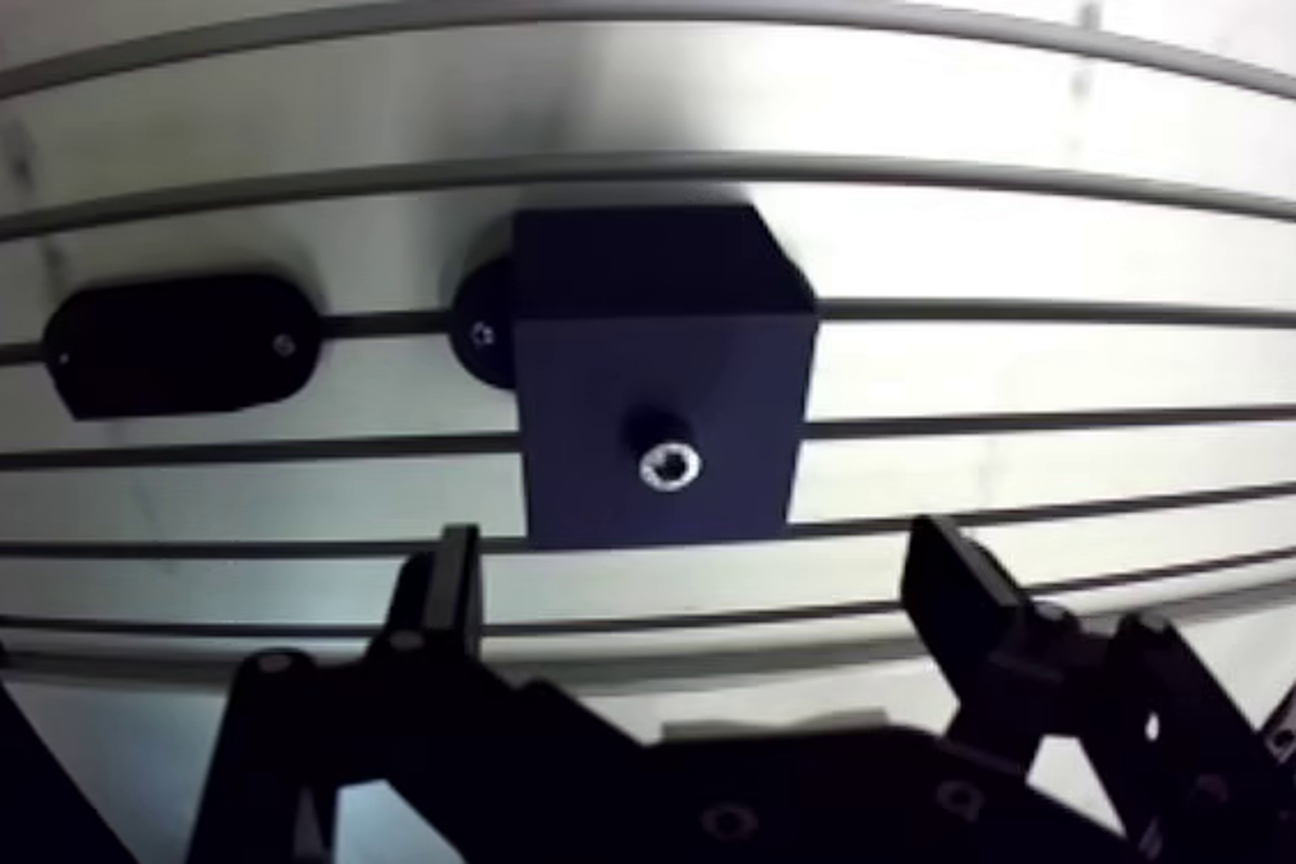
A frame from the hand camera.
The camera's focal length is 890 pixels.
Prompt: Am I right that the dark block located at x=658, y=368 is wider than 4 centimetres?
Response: yes

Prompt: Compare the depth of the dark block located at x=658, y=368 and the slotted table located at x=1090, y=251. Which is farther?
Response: The slotted table is more distant.

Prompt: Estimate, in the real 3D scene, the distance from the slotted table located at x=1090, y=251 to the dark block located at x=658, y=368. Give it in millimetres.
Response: About 182 millimetres apart.

